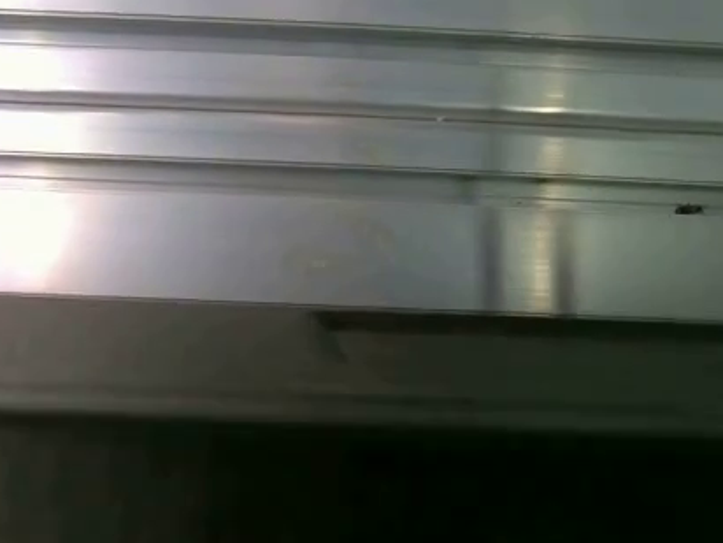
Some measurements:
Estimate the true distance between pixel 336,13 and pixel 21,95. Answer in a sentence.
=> The straight-line distance between pixel 336,13 and pixel 21,95 is 0.095 metres.
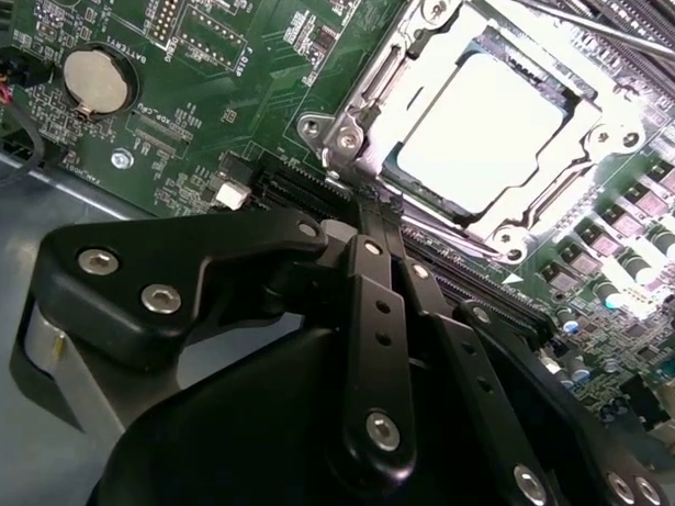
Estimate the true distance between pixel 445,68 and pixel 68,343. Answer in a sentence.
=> The straight-line distance between pixel 445,68 and pixel 68,343 is 0.120 metres.
